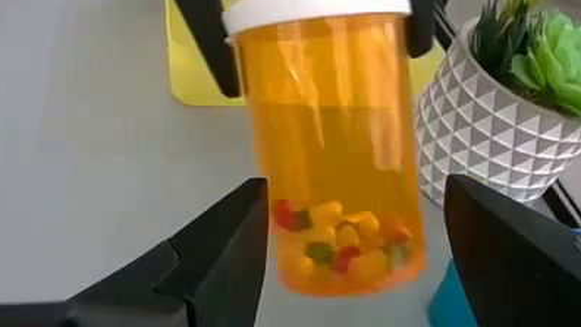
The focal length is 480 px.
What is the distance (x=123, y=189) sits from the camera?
34.5cm

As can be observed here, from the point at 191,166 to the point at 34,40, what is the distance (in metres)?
0.188

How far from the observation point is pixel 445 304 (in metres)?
0.309

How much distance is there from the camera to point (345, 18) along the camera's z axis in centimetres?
9.2

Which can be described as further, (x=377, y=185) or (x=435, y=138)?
(x=435, y=138)

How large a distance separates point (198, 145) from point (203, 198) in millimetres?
51

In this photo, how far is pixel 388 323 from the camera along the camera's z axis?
12.79 inches

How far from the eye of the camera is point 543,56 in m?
0.304

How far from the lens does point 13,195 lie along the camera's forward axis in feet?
1.061

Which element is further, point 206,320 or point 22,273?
point 22,273

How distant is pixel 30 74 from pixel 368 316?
32.2 centimetres

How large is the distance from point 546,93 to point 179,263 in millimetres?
310

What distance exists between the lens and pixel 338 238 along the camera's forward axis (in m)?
0.104

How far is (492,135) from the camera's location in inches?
13.15

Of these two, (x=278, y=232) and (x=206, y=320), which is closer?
(x=206, y=320)

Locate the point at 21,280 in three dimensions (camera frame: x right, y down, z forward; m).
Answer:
(-0.154, 0.067, 0.292)

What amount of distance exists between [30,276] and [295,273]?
0.794 feet

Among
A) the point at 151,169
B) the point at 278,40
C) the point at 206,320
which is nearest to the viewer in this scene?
the point at 206,320

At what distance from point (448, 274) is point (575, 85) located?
14.8 cm

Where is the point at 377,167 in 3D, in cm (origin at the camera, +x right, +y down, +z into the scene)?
(1.9, 0.1, 10.3)

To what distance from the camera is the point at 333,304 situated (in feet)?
1.068

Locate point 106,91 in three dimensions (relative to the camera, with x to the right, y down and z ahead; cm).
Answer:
(-15.1, -6.0, 40.0)

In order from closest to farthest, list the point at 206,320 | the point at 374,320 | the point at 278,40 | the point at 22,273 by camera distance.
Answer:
the point at 206,320 → the point at 278,40 → the point at 22,273 → the point at 374,320
